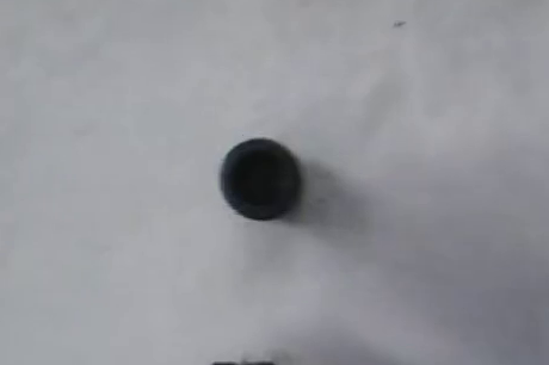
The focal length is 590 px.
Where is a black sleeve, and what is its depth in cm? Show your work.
Position in the image: (260, 178)
Edges: (220, 179), (302, 179)
Apparent size = 302 - 220 = 82 px
Physical size ~ 1.8 cm
Depth = focal length * physical size / apparent size = 590 * 1.8 / 82 = 13.0 cm
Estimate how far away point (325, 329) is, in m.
0.156
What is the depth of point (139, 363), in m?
0.162
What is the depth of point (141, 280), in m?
0.160
